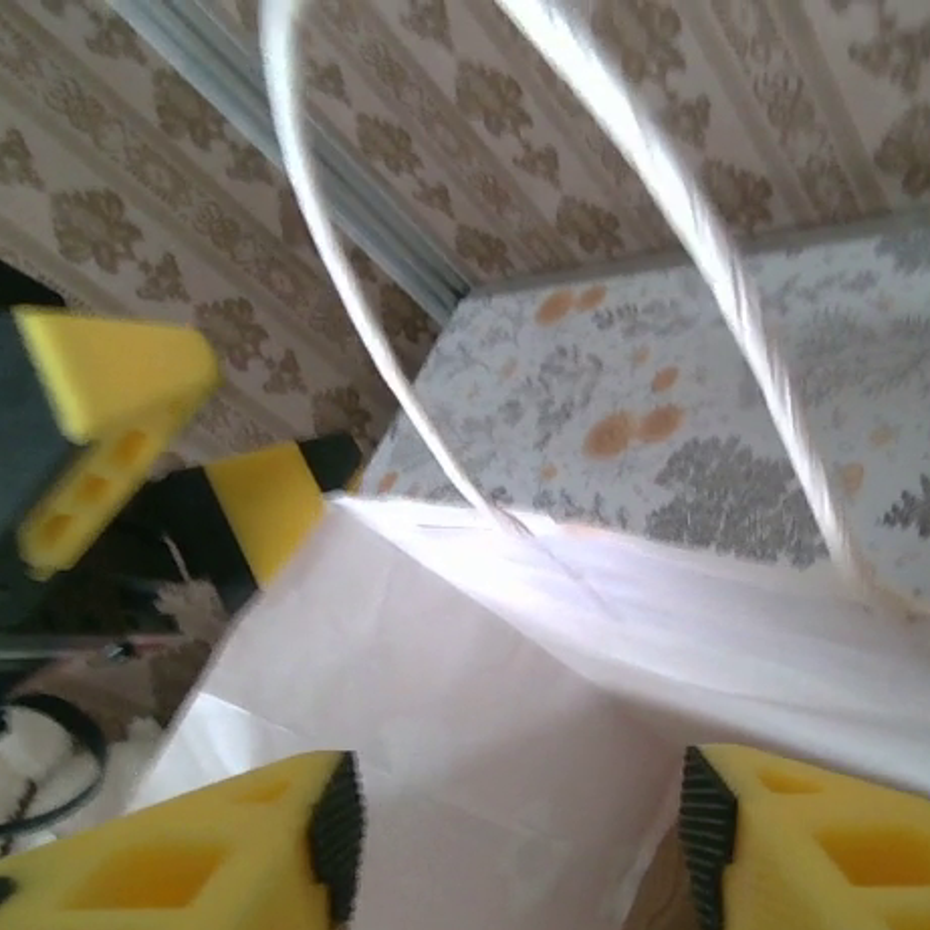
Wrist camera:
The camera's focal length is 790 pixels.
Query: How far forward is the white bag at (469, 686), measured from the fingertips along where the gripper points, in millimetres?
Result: ~119 millimetres
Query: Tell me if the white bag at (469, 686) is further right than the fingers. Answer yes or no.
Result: no
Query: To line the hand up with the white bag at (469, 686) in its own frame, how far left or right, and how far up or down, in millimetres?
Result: left: 14 millimetres / down: 83 millimetres
